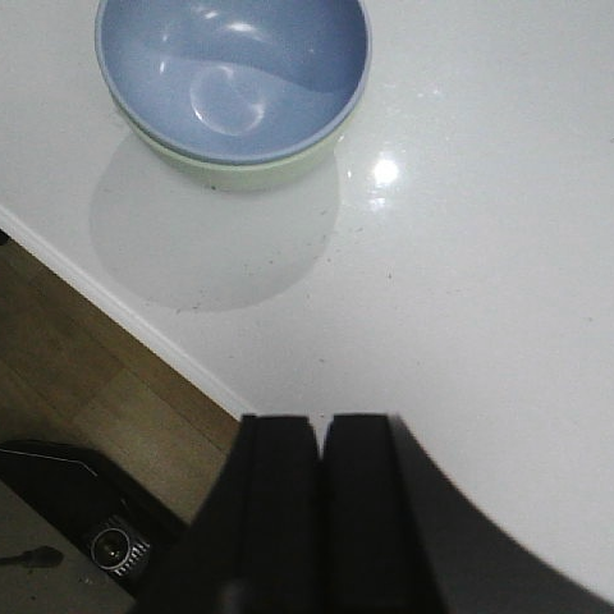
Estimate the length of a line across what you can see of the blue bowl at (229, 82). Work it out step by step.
True span ≈ 12.3 cm
Edges: (106, 82), (363, 82)
Span in pixels = 363 - 106 = 257 px
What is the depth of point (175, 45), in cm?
35.7
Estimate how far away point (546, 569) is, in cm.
7.3
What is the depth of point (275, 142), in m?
0.36
